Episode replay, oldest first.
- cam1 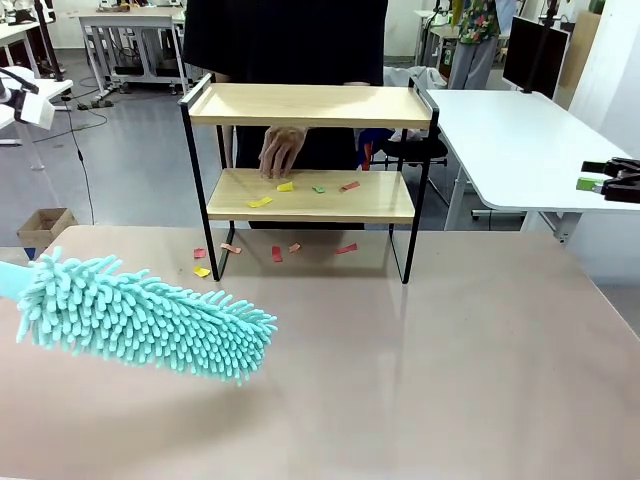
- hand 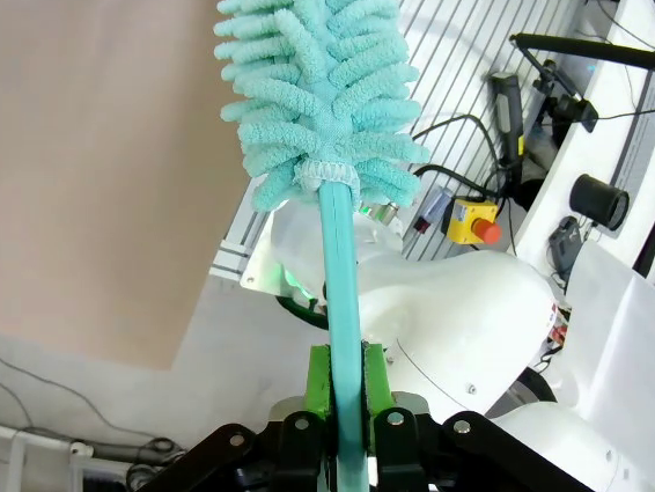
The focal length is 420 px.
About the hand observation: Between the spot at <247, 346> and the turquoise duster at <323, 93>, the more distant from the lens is the spot at <247, 346>.
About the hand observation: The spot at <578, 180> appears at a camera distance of 0.708m.
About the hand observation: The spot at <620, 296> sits 0.543m from the camera.
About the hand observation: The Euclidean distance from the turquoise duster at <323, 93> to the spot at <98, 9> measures 0.319m.
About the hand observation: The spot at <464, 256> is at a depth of 0.368m.
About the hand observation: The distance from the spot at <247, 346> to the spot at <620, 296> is 1.360m.
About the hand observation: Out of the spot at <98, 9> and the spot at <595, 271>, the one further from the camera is the spot at <595, 271>.
